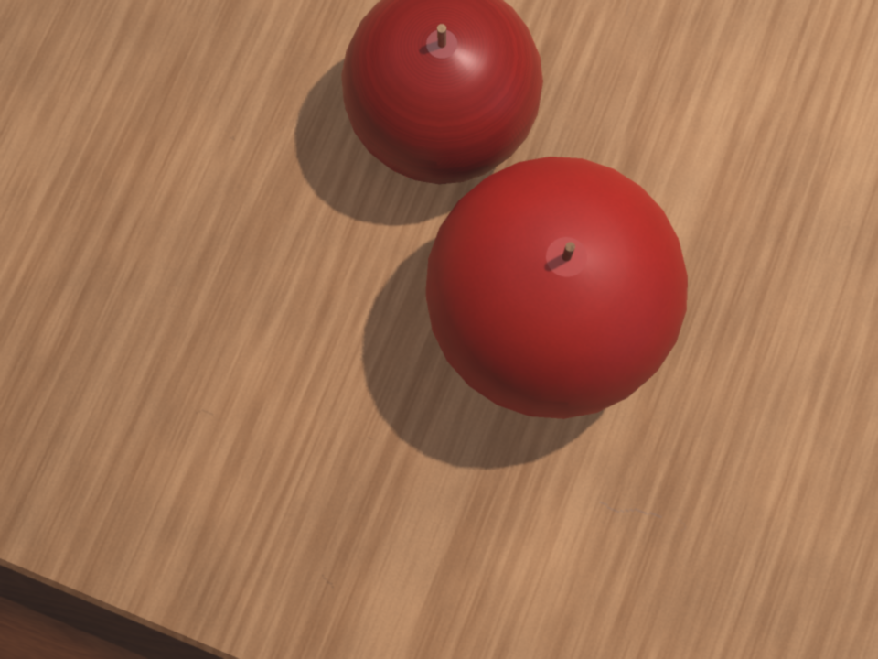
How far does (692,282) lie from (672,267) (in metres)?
0.06

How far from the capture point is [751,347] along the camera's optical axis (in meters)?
0.40

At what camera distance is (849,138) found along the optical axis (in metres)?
0.41

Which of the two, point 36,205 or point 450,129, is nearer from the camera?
point 450,129

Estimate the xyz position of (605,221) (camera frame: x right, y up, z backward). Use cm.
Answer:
(4.5, 2.9, -33.5)

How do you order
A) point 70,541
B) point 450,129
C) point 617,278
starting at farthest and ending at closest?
point 70,541 > point 450,129 > point 617,278

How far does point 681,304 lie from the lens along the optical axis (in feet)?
1.15

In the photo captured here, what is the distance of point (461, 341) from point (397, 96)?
0.242ft

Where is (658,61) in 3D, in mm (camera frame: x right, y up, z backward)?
(73, 89, -417)

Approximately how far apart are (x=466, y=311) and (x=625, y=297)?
4.3 centimetres

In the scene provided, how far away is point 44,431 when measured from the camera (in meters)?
0.39

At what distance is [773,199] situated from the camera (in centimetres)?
40.7

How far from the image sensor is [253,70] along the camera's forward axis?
41.7cm

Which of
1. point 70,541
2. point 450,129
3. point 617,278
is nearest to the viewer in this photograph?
point 617,278

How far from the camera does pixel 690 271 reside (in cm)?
40.2

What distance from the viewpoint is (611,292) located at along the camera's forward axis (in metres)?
0.33

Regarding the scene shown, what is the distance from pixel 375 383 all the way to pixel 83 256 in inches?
4.06

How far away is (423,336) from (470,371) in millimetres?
51

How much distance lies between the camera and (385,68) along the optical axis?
0.36 meters

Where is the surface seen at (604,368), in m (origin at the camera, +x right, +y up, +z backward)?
(0.045, -0.010, -0.338)

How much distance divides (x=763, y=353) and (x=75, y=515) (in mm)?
221

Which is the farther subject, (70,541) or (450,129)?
(70,541)
